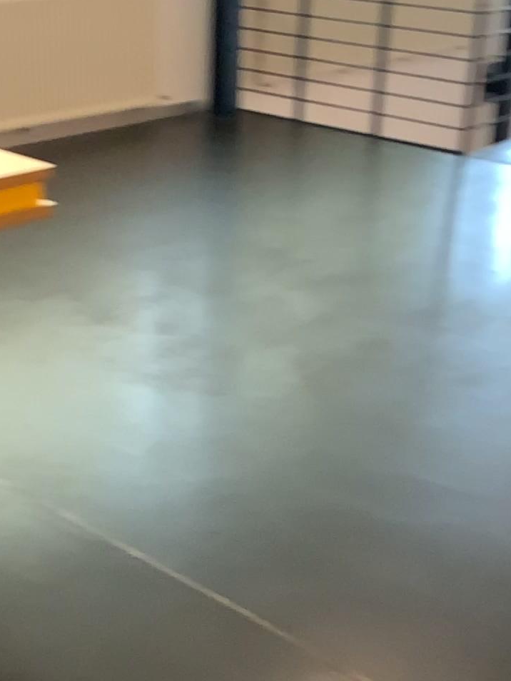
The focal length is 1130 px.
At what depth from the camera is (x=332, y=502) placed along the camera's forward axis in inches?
120

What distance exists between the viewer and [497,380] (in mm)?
3851

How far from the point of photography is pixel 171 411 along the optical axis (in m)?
3.52

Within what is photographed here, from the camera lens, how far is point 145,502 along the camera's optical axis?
3.01 metres

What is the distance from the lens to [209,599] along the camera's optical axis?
103 inches

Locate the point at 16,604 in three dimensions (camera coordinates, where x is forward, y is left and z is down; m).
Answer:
(2.57, 0.55, 0.61)

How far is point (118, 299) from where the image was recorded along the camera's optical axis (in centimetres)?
440

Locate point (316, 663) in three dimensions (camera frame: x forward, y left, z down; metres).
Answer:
(2.42, -0.13, 0.70)

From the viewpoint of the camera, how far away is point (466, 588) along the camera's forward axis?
107 inches

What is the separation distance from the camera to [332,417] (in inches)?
139

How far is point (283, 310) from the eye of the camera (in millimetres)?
4387

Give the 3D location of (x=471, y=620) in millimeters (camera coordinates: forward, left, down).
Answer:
(2594, -496, 644)
